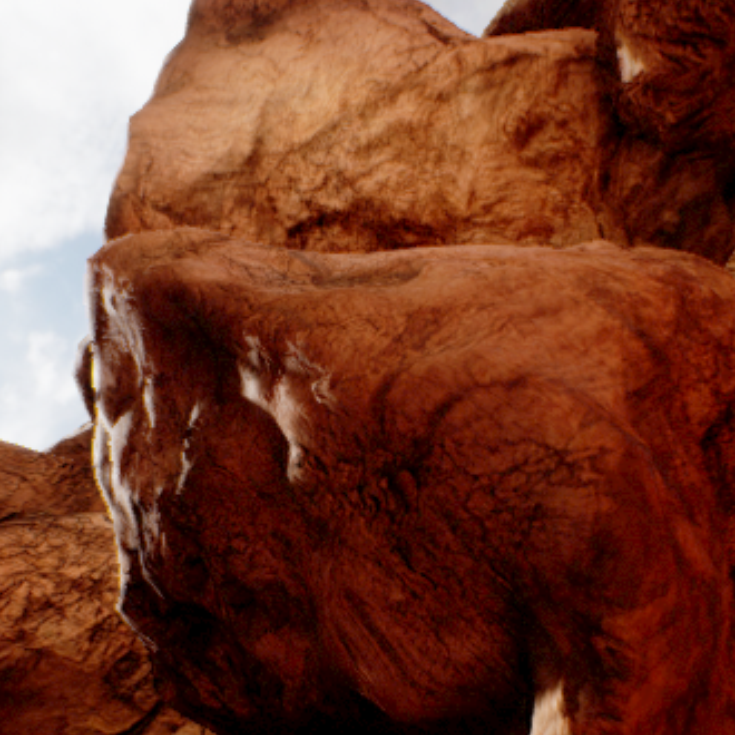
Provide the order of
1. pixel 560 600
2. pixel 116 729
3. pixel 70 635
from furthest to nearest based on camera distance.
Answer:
1. pixel 70 635
2. pixel 116 729
3. pixel 560 600

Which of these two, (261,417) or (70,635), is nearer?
(261,417)

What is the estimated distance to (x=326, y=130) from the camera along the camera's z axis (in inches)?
826

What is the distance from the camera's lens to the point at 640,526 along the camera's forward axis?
4.52 metres

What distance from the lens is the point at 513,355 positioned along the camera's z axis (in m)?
5.57

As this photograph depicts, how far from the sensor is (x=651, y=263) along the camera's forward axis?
25.5 feet

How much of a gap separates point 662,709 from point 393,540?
2359 millimetres

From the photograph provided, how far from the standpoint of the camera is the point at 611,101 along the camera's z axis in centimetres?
2202

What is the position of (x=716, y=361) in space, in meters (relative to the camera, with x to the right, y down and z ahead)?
(3.41, -0.02, 6.98)

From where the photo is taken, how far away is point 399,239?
823 inches

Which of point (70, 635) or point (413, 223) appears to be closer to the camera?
point (70, 635)

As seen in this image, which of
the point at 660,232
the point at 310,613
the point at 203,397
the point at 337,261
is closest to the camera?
the point at 310,613

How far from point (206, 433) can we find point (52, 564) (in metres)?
11.5

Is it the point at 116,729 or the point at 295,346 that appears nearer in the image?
the point at 295,346

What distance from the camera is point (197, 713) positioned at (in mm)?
10439

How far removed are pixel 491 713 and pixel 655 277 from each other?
464 centimetres

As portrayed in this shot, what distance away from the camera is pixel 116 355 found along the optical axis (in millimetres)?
8839

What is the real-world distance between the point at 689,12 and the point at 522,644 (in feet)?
63.7

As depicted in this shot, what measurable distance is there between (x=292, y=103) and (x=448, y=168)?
4827 millimetres

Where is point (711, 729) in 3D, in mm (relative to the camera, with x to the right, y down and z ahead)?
(2756, 2894, 5284)

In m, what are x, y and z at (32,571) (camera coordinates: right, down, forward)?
(-7.74, 4.75, 16.09)

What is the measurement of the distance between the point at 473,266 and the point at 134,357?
13.2 ft

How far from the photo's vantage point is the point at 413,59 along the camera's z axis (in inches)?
885
